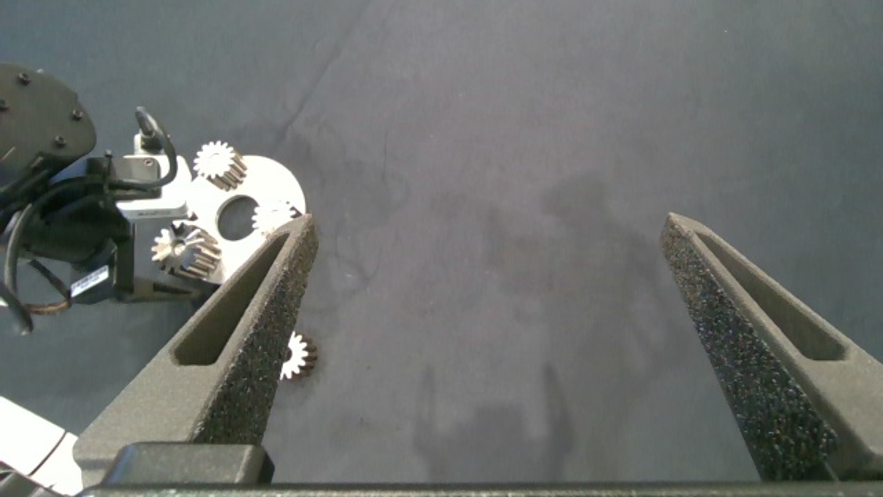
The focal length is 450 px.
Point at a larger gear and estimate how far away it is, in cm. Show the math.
Position in the image: (185, 249)
Endpoints: (179, 275), (195, 226)
Apparent size = √((195 - 179)² + (275 - 226)²) = 52 px
True size ≈ 4.8 cm
Distance from the camera = focal length × true size / apparent size = 450 × 4.8 / 52 = 41.5 cm
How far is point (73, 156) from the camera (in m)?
0.263
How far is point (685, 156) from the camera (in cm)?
44.0
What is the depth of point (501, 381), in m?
0.394
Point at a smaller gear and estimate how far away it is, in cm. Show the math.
Position in the image: (218, 164)
Endpoints: (209, 182), (232, 147)
Apparent size = √((232 - 209)² + (182 - 147)²) = 42 px
True size ≈ 4.1 cm
Distance from the camera = focal length × true size / apparent size = 450 × 4.1 / 42 = 43.9 cm
